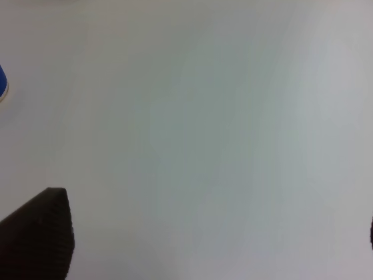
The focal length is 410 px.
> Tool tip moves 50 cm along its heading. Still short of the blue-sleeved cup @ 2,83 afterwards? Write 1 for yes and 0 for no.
0
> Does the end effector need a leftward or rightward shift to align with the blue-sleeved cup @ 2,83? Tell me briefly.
Left, no doubt.
